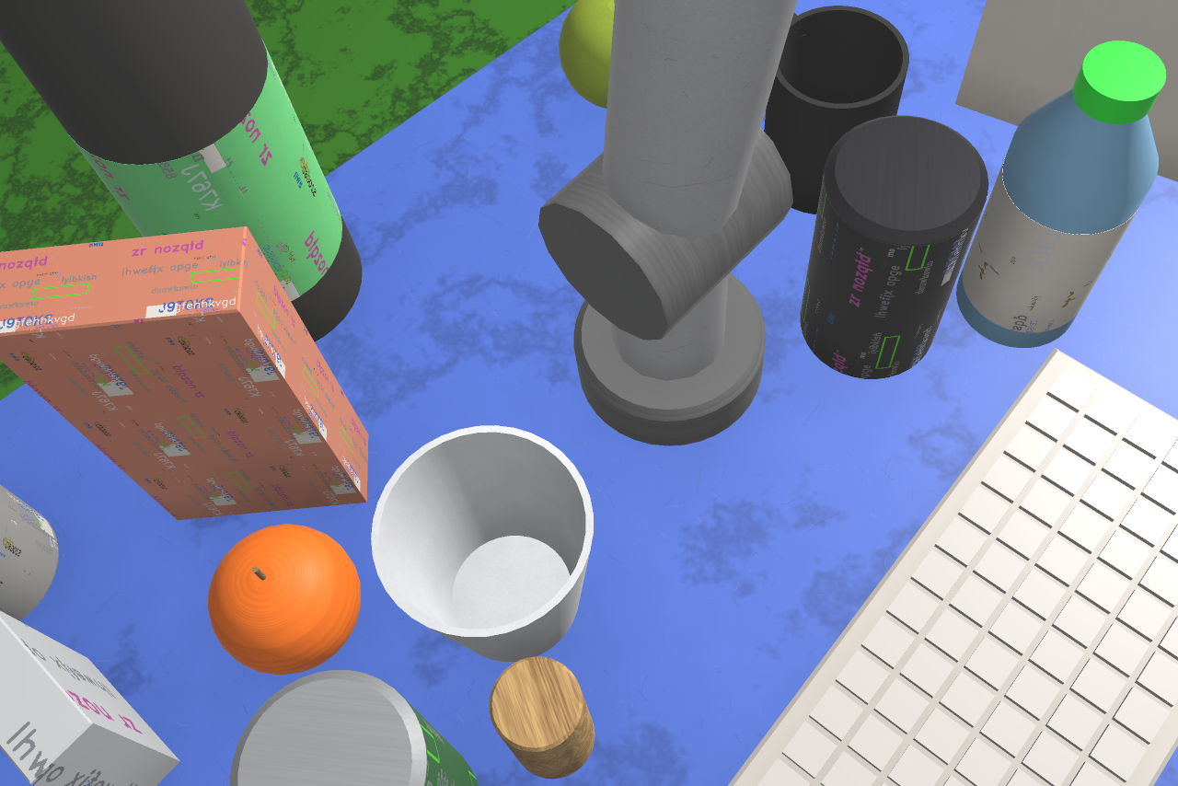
- Does a 0.6 in opening suffice to grasp the cylinder at (542, 717) across its width? Return a boolean.
- False
- I'm curious how wide the can at (889, 243) is. Use inches.
- Approximately 2.5 in
- Distance of the box at (185, 371) from the lens (inches)?
- Approximately 16.8 in
- How far would I have to move to get from the can at (889, 243) to the box at (185, 371) in a straight line (inches)?
- Approximately 10.9 in
- I need to know which of the cup at (486, 540) and the cylinder at (542, 717) is farther from the camera.
- The cup
- I'd like to know the distance between the cylinder at (542, 717) and the cup at (486, 540). Use inches.
- Approximately 4.6 in
